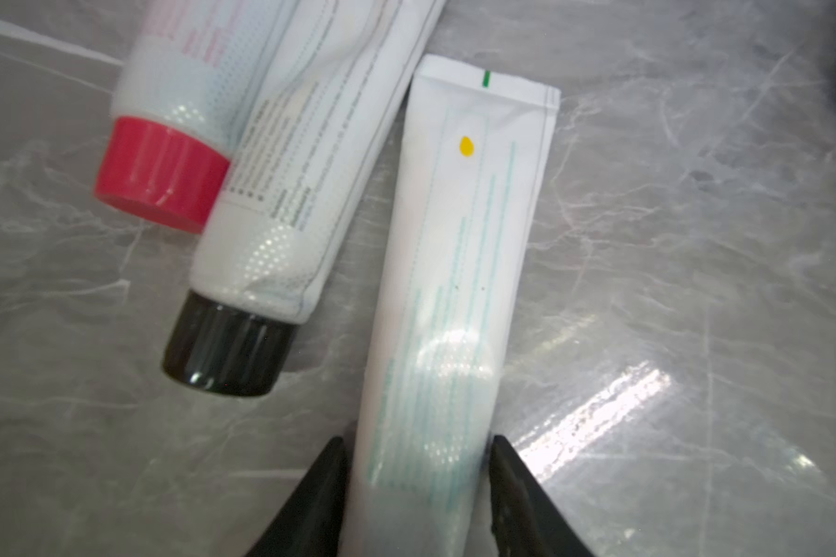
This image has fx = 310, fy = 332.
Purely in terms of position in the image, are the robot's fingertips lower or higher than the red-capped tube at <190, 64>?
In the image, the robot's fingertips appear lower than the red-capped tube at <190, 64>.
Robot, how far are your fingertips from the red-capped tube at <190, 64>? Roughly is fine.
That's about 12 cm.
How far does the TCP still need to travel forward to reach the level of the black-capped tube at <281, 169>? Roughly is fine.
Estimated 2 cm.
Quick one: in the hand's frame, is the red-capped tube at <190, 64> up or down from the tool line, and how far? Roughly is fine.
It's 10 cm up.
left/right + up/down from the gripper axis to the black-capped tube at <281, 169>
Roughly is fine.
Move 4 cm left and 7 cm up.
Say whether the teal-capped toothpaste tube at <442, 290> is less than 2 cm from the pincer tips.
no
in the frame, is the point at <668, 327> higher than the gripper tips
Yes.
